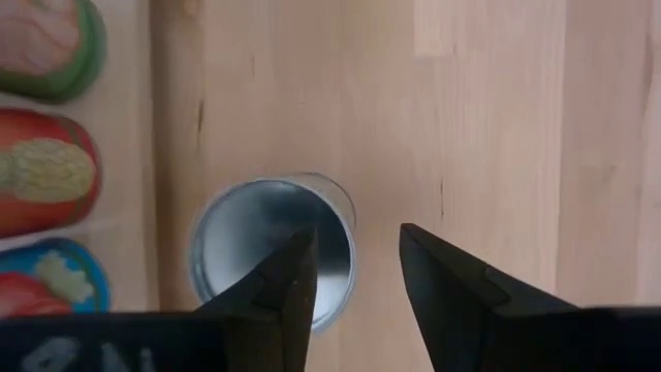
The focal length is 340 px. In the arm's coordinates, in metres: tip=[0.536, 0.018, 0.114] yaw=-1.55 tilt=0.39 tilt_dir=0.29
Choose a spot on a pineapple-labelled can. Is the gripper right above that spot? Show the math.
Pineapple-labelled can: pixel (49, 159)
Going straight down, the gripper lands at: (365, 215)
Offset right in the picture: about -0.143 m
Offset up in the picture: about 0.030 m
Picture right, in the arm's axes = (cos(yaw), sin(yaw)) = (cos(-1.55), sin(-1.55)) = (0.021, -1.000)
Picture up, in the arm's axes = (-sin(yaw), cos(yaw)) = (1.000, 0.021)
Move = offset right * picture right + offset up * picture up = -0.143 * (0.021, -1.000) + 0.030 * (1.000, 0.021) = (0.027, 0.144) m
Target = tip + move = (0.536, 0.018) + (0.027, 0.144) = (0.563, 0.162) m
Length of the move = sqrt(0.027^2 + 0.144^2) = 0.147 m
Lined up (within 0.02 m)? 0.147 >= 0.02, so no
